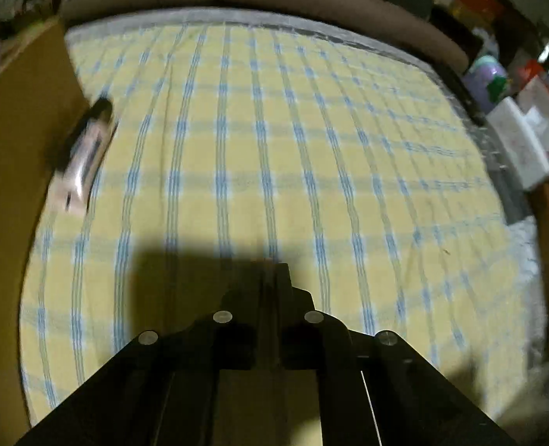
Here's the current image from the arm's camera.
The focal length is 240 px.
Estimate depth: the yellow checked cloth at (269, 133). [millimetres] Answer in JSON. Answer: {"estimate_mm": 166}
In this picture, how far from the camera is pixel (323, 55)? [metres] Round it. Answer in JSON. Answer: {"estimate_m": 0.23}
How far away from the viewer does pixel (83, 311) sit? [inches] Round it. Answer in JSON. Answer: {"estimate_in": 4}
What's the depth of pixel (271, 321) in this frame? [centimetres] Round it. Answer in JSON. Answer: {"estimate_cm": 12}
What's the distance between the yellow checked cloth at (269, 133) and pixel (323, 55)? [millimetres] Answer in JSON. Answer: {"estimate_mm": 164}
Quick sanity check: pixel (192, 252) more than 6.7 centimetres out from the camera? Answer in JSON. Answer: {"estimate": true}
